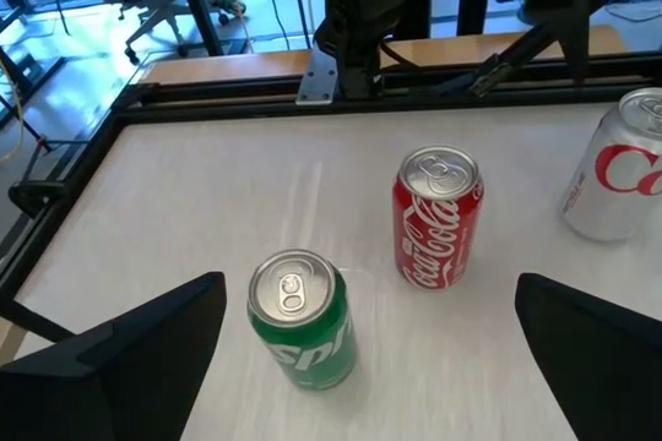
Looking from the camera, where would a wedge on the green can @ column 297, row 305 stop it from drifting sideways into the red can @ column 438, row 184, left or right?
right
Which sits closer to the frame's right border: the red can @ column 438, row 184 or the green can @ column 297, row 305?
the red can
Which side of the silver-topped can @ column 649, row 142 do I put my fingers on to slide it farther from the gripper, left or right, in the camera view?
left
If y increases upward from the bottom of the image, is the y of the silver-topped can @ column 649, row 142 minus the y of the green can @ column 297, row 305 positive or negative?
positive
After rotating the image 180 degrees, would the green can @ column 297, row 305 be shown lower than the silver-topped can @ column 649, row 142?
no
